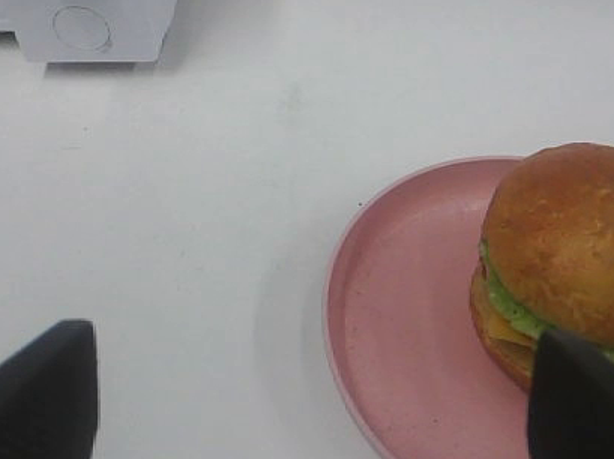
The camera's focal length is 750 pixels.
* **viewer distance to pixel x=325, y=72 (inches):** 20.5
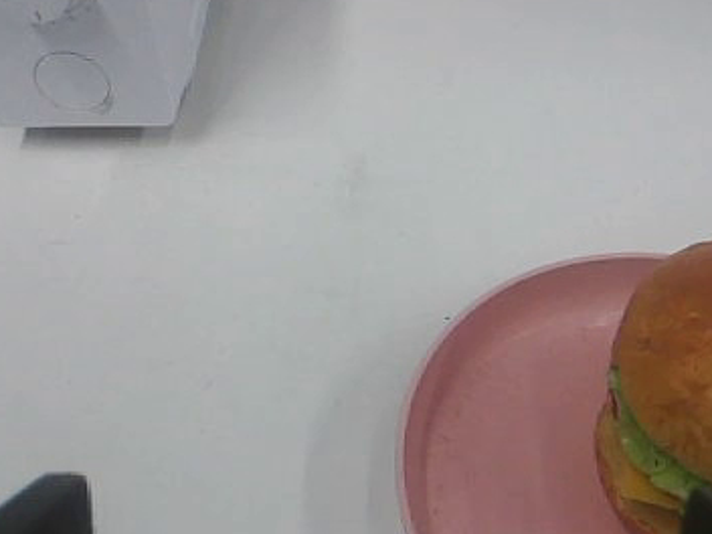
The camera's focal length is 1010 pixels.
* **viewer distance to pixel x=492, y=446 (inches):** 15.6
